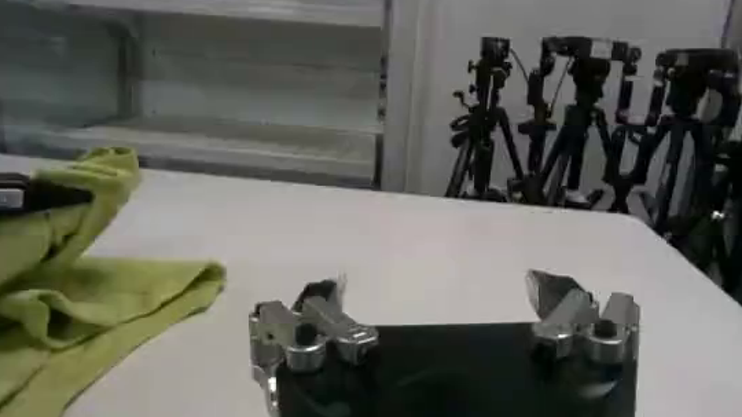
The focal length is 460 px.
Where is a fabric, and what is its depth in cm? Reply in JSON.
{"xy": [74, 308], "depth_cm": 32.5}
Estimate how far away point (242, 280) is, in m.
0.417
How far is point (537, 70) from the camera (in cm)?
117.2
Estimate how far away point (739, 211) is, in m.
1.219
